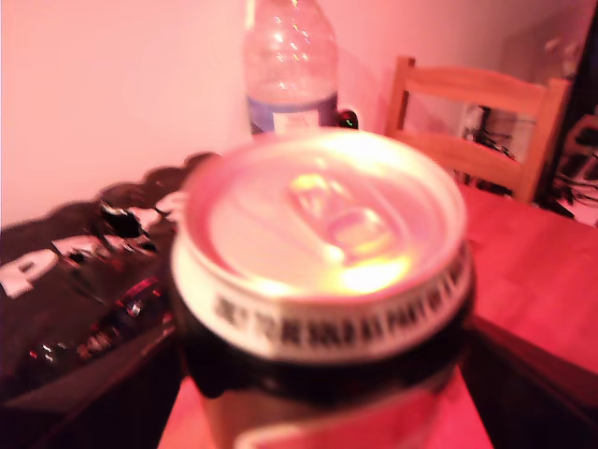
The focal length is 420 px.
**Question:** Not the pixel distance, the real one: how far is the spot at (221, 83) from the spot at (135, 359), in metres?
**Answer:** Straight line: 0.64 m.

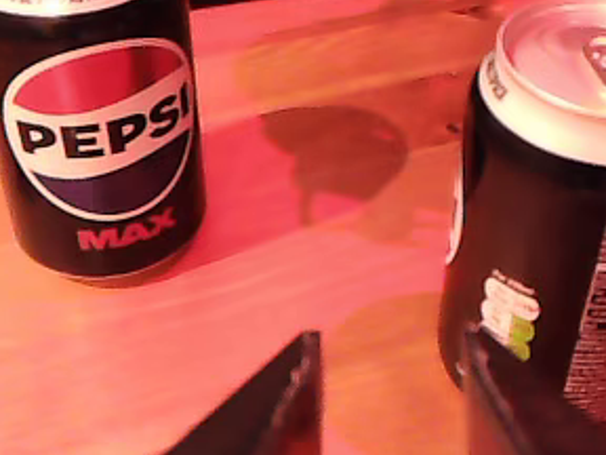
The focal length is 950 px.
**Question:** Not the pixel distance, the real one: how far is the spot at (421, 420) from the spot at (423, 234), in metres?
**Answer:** Straight line: 0.08 m.

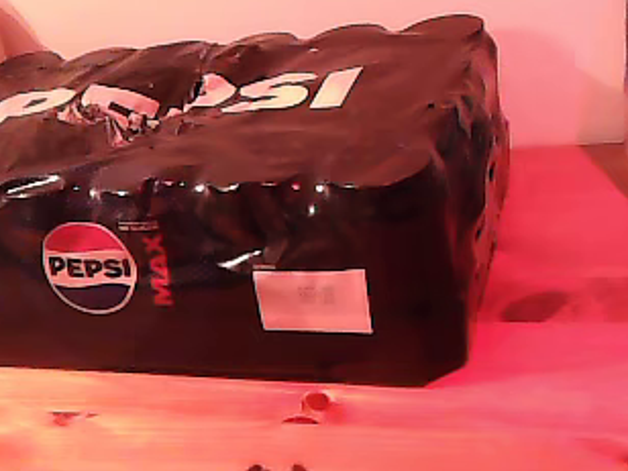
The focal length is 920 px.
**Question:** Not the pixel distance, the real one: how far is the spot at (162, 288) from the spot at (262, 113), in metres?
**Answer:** Straight line: 0.12 m.

